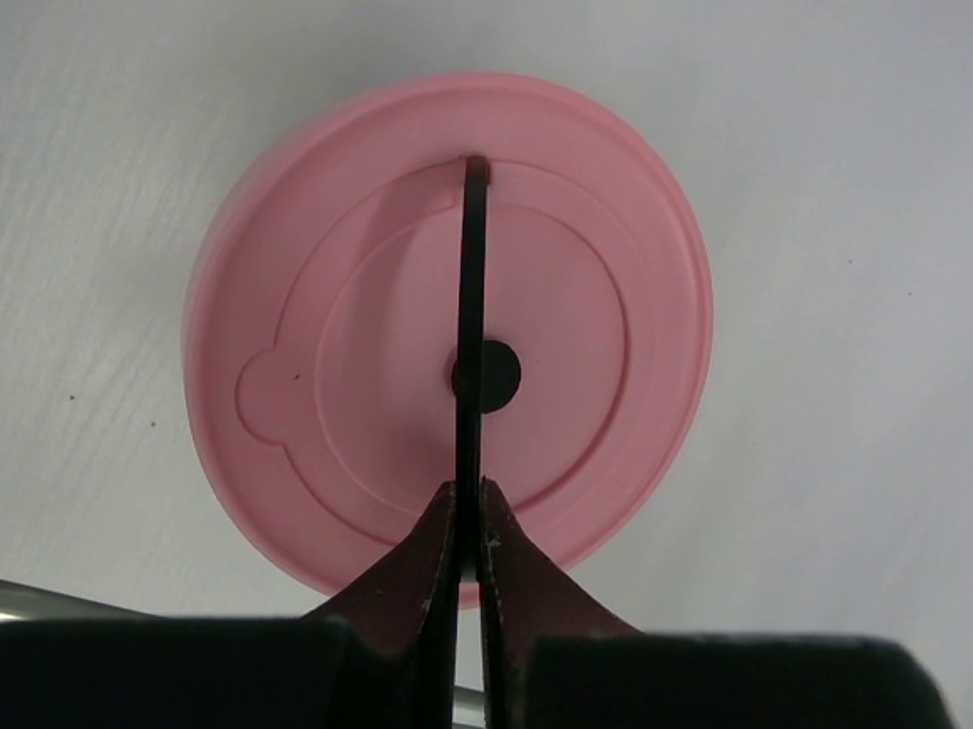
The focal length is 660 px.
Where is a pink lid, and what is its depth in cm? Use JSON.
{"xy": [319, 341], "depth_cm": 14.5}
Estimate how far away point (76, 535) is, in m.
0.22
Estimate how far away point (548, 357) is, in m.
0.16
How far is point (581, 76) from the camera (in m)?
0.23
